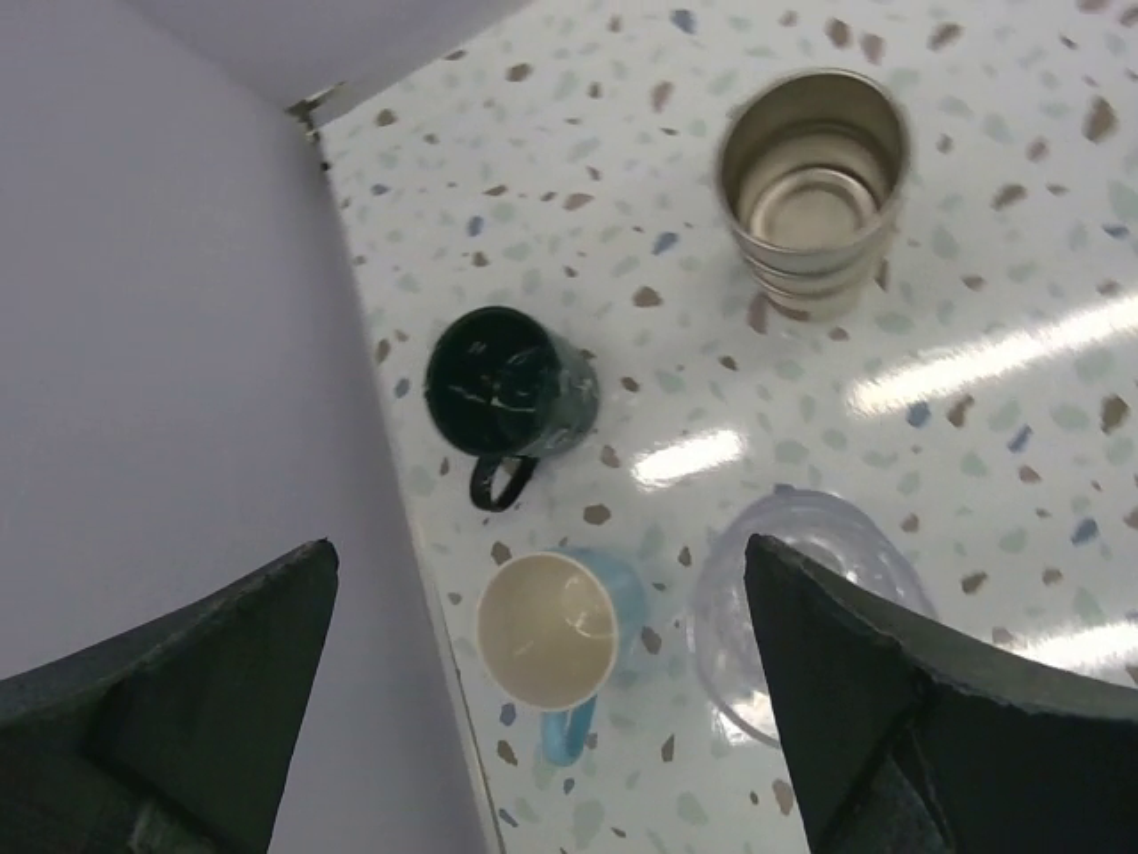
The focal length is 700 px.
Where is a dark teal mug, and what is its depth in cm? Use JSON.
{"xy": [507, 383], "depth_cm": 48.4}
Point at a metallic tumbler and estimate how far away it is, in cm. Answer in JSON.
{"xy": [813, 187], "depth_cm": 35.0}
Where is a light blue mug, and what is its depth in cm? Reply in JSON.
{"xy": [555, 634], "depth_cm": 42.7}
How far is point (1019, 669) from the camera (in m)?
0.078
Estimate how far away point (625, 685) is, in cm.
44.9
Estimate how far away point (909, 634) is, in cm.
9.1
